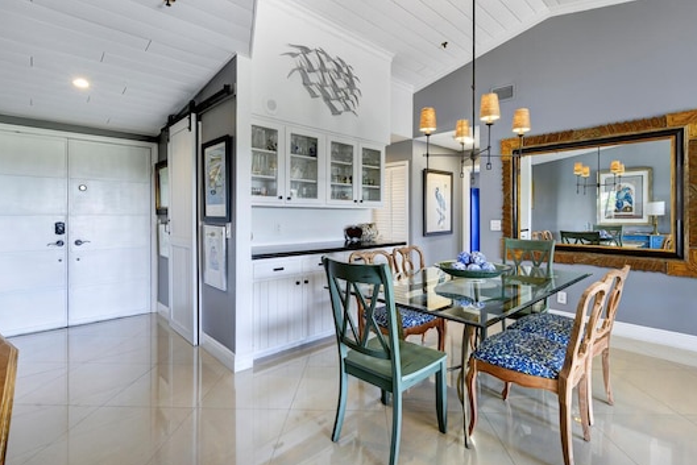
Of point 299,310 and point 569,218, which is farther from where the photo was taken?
point 569,218

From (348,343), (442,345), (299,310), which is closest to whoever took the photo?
(348,343)

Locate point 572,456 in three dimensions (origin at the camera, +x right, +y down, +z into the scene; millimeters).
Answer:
(1110, 1105, 1815)

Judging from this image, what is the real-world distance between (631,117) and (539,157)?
89 cm

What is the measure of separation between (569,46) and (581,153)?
115 centimetres

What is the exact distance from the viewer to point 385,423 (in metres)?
2.19

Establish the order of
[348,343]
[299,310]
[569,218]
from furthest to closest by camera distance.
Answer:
[569,218]
[299,310]
[348,343]

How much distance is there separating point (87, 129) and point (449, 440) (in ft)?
15.2

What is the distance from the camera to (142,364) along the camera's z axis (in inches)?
121

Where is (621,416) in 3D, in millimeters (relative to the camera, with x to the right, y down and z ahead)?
(1667, 1122, 2225)

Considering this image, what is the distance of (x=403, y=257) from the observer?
319 cm

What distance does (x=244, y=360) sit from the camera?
2.95 meters

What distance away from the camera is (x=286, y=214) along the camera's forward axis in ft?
12.4

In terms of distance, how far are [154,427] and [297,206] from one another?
6.67 feet

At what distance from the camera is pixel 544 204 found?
4058 mm

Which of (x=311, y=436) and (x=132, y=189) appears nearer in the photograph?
(x=311, y=436)

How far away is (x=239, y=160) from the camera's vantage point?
9.22 feet

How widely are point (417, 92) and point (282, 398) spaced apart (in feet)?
14.4

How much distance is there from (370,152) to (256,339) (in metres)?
2.38

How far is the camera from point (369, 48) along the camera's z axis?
12.9 feet

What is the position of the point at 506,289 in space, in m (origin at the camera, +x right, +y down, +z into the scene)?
(1.04, 0.37, 2.35)

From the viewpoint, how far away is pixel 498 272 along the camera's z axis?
220 cm

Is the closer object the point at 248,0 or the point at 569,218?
the point at 248,0
